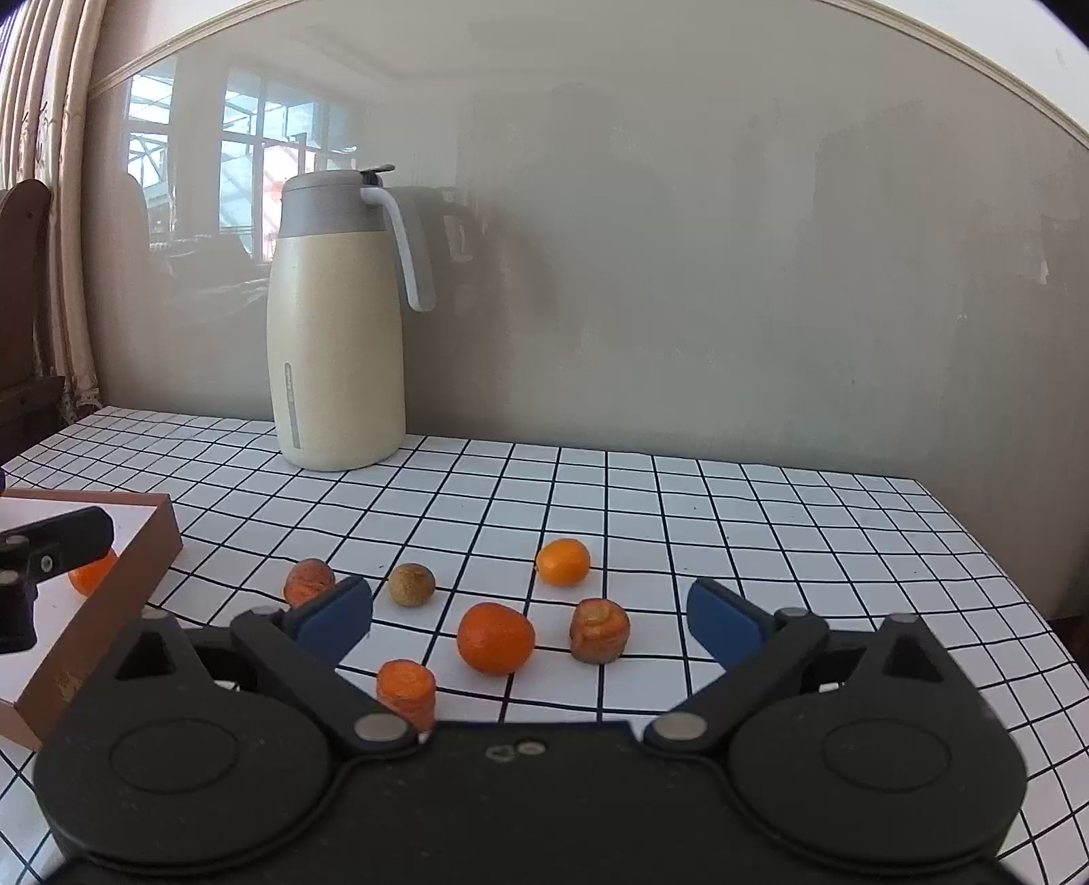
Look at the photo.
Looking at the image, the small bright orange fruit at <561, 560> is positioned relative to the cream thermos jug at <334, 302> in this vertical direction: down.
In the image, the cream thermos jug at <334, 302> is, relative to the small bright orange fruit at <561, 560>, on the left.
